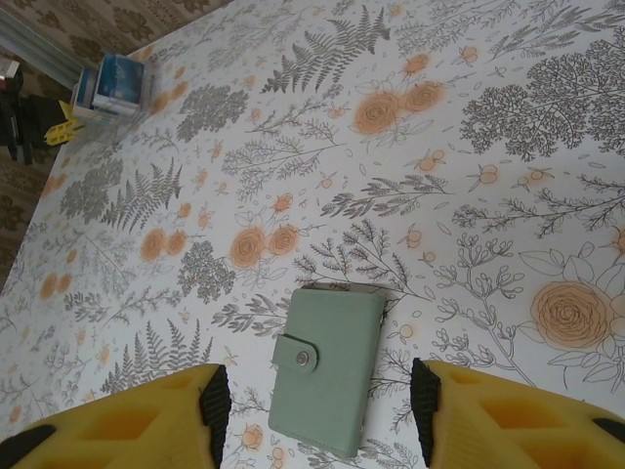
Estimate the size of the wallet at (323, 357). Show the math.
True span ≈ 10.2 cm
Edges: (308, 442), (335, 291)
Span in the image = √((335 - 308)² + (442 - 291)²) = 153 px
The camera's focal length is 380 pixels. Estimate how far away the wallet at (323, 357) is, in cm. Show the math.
Distance = focal length · true span / span in the image = 380 · 10.2 / 153 = 25.3 cm
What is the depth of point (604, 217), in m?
0.226
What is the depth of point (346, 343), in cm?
26.1
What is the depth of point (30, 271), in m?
0.579
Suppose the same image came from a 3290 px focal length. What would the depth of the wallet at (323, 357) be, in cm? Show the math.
Distance = focal length · true span / span in the image = 3290 · 10.2 / 153 = 219.3 cm
